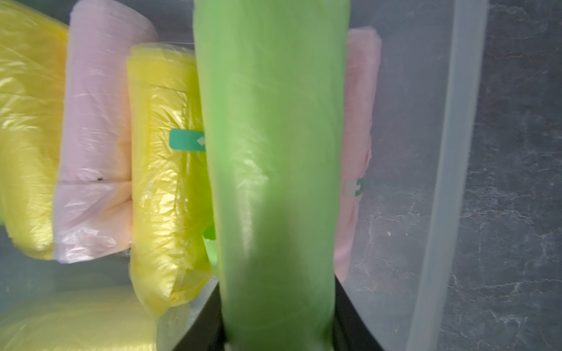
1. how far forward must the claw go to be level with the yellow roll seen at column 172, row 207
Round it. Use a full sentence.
The approach depth from the fingertips to the yellow roll seen at column 172, row 207 is about 1 inch.
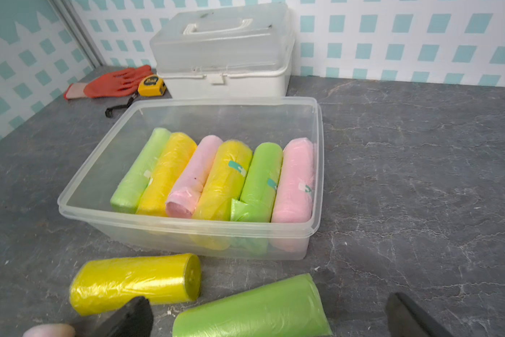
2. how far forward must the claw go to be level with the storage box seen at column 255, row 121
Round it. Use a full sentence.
The approach depth from the fingertips to the storage box seen at column 255, row 121 is about 13 inches.
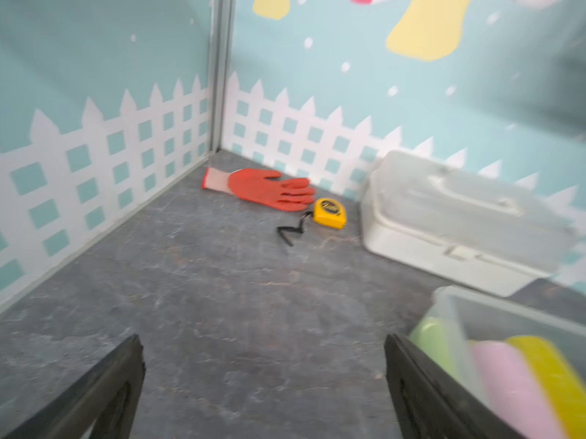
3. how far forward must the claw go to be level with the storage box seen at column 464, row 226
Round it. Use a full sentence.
The approach depth from the fingertips to the storage box seen at column 464, row 226 is about 10 inches.
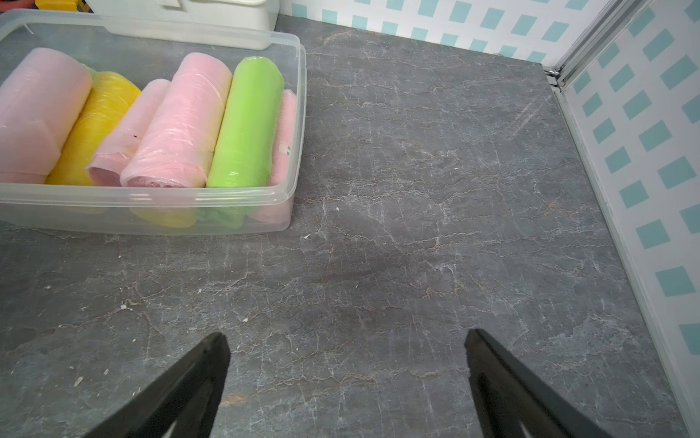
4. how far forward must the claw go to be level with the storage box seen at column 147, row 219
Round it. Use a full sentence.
The approach depth from the fingertips to the storage box seen at column 147, row 219 is about 5 inches.
